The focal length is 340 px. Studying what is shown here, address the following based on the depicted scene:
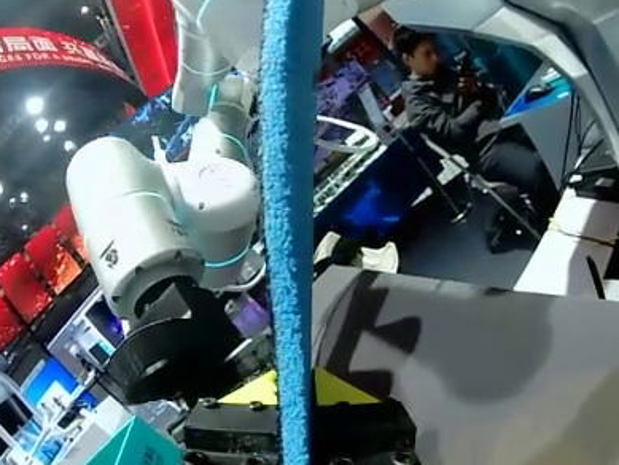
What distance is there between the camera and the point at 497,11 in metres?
0.31

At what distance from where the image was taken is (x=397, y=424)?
7.3 cm

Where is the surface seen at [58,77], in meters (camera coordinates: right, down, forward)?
(-3.815, -2.407, 3.650)

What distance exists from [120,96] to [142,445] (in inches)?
244.21

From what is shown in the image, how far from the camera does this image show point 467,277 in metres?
1.72

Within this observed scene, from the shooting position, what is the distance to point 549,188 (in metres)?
1.02

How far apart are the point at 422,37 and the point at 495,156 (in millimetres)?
651

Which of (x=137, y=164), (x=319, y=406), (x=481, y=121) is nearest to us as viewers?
(x=319, y=406)

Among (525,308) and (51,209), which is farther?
(51,209)

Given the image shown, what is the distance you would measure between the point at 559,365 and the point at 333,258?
5.190 feet

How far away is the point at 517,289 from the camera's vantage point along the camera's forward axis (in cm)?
62.4

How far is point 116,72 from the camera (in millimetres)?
4402

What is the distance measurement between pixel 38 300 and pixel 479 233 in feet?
24.41

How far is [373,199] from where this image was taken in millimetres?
2554

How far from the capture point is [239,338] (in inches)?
9.52

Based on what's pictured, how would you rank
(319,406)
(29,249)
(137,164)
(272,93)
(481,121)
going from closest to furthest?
1. (272,93)
2. (319,406)
3. (137,164)
4. (481,121)
5. (29,249)

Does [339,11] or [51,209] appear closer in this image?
[339,11]

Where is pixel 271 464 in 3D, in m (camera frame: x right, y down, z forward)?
(-0.009, 0.053, 0.063)

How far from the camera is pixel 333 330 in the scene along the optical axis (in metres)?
0.63

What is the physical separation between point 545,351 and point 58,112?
6.37m

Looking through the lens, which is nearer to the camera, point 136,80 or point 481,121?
point 481,121

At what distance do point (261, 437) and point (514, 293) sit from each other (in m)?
0.38

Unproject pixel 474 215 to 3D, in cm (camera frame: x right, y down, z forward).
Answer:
(116.3, -12.7, 217.3)
